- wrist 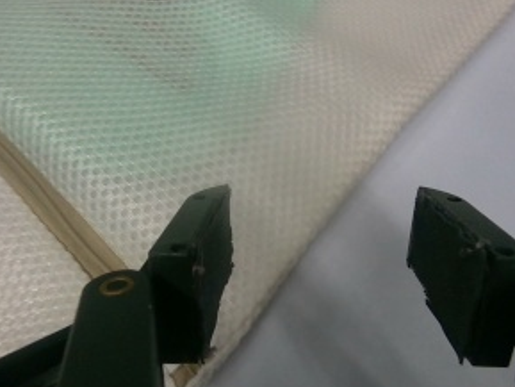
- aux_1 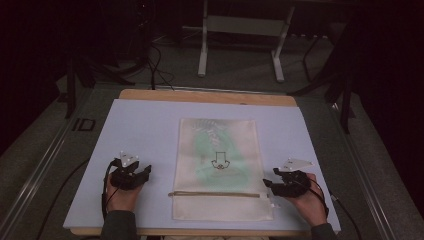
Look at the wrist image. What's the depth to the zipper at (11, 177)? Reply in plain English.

Around 16.3 centimeters.

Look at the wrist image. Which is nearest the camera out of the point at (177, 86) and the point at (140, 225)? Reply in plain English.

I'd say the point at (140, 225).

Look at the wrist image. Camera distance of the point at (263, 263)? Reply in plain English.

14.5 centimeters from the camera.

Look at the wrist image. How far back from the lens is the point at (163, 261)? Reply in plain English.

It's about 7.4 centimeters away.

